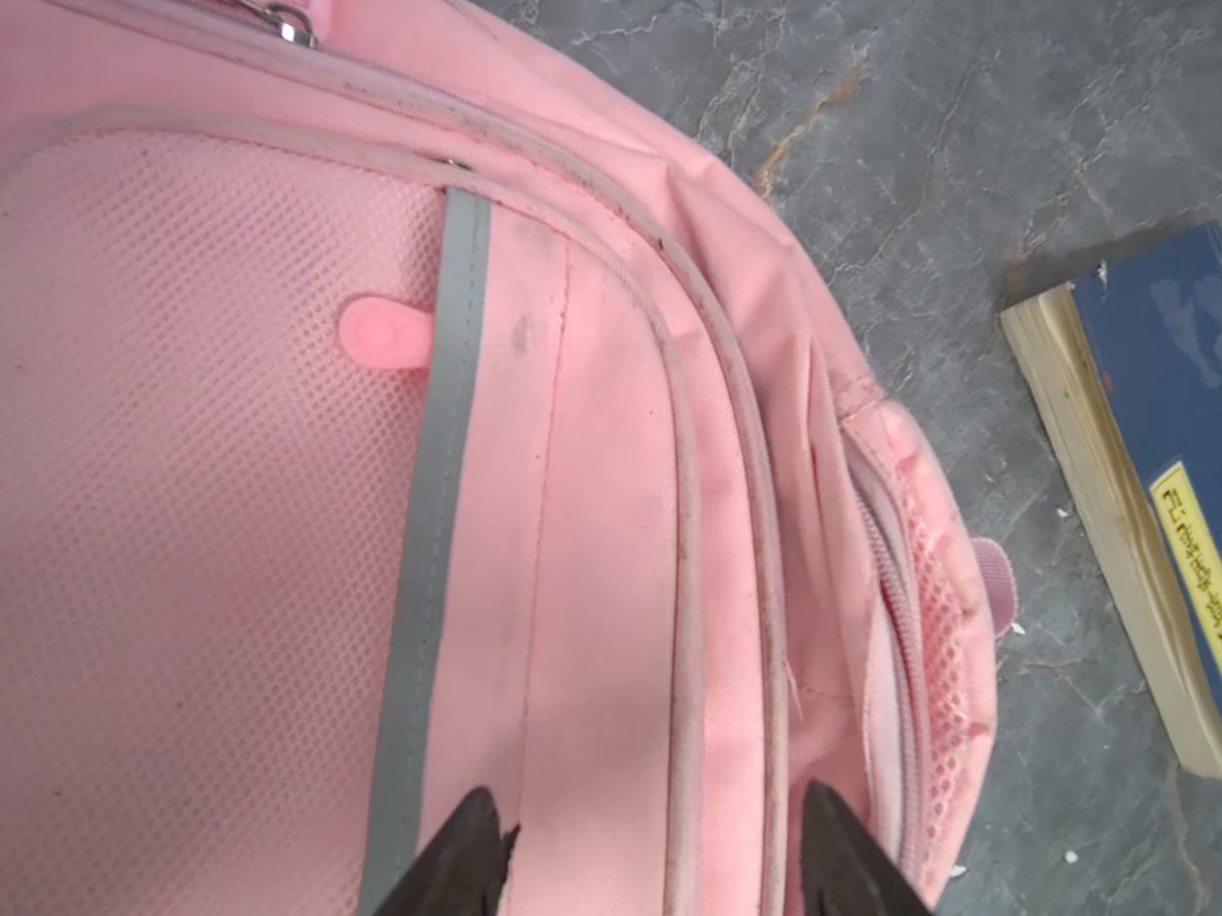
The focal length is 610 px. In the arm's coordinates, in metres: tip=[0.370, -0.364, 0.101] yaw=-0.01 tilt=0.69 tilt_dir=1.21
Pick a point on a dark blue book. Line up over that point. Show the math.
Dark blue book: at (1184, 450)
Where the gripper would land: (595, 747)
Gap right in the image ≈ 0.244 m
Gap up in the image ≈ 0.081 m
Image right, in the arm's axes = (cos(yaw), sin(yaw)) = (cos(-0.01), sin(-0.01)) = (1.000, -0.010)
Image up, in the arm's axes = (-sin(yaw), cos(yaw)) = (0.010, 1.000)
Move = gap right × image right + gap up × image up = 0.244 × (1.000, -0.010) + 0.081 × (0.010, 1.000) = (0.245, 0.079) m
New position = tip + move = (0.370, -0.364) + (0.245, 0.079) = (0.615, -0.285) m
Length of the move = √(0.245² + 0.079²) = 0.257 m
Already lined up (within 0.02 m)? 0.257 ≥ 0.02, so no
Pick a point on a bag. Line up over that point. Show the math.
Bag: at (391, 469)
Where the gripper would land: (595, 747)
Gap right in the image ≈ -0.046 m
Gap up in the image ≈ 0.056 m
Image right, in the arm's axes = (cos(yaw), sin(yaw)) = (cos(-0.01), sin(-0.01)) = (1.000, -0.010)
Image up, in the arm's axes = (-sin(yaw), cos(yaw)) = (0.010, 1.000)
Move = gap right × image right + gap up × image up = -0.046 × (1.000, -0.010) + 0.056 × (0.010, 1.000) = (-0.045, 0.056) m
New position = tip + move = (0.370, -0.364) + (-0.045, 0.056) = (0.325, -0.308) m
Length of the move = √((-0.045)² + 0.056²) = 0.072 m
Already lined up (within 0.02 m)? 0.072 ≥ 0.02, so no
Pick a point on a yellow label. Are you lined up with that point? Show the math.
Yellow label: at (1220, 617)
Where the gripper would land: (595, 747)
Gap right in the image ≈ 0.252 m
Gap up in the image ≈ 0.021 m
Image right, in the arm's axes = (cos(yaw), sin(yaw)) = (cos(-0.01), sin(-0.01)) = (1.000, -0.010)
Image up, in the arm's axes = (-sin(yaw), cos(yaw)) = (0.010, 1.000)
Move = gap right × image right + gap up × image up = 0.252 × (1.000, -0.010) + 0.021 × (0.010, 1.000) = (0.252, 0.018) m
New position = tip + move = (0.370, -0.364) + (0.252, 0.018) = (0.622, -0.346) m
Length of the move = √(0.252² + 0.018²) = 0.253 m
Lined up (within 0.02 m)? 0.253 ≥ 0.02, so no
